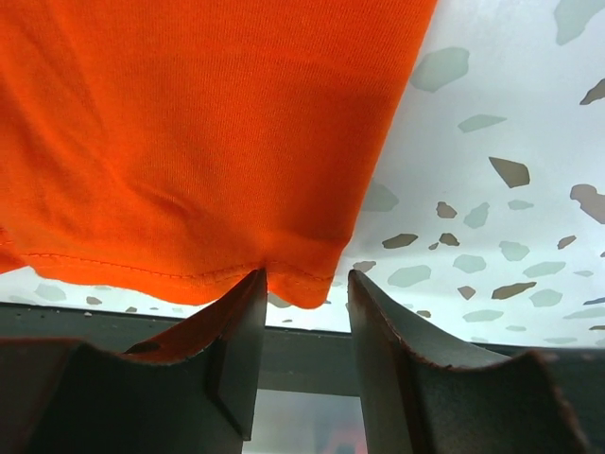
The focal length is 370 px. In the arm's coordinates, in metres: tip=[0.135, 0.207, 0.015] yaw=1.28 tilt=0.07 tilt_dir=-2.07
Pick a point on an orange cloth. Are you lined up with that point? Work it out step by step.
Orange cloth: pixel (192, 142)
Where the gripper would land: (306, 273)
Offset right in the image: about -0.032 m
Offset up in the image: about 0.061 m
Image right, in the arm's axes = (cos(yaw), sin(yaw)) = (cos(1.28), sin(1.28)) = (0.287, 0.958)
Image up, in the arm's axes = (-sin(yaw), cos(yaw)) = (-0.958, 0.287)
Move = offset right * image right + offset up * image up = -0.032 * (0.287, 0.958) + 0.061 * (-0.958, 0.287) = (-0.068, -0.013) m
Target = tip + move = (0.135, 0.207) + (-0.068, -0.013) = (0.067, 0.194) m
Length of the move = sqrt((-0.068)^2 + (-0.013)^2) = 0.069 m
Lined up (within 0.02 m)? 0.069 >= 0.02, so no
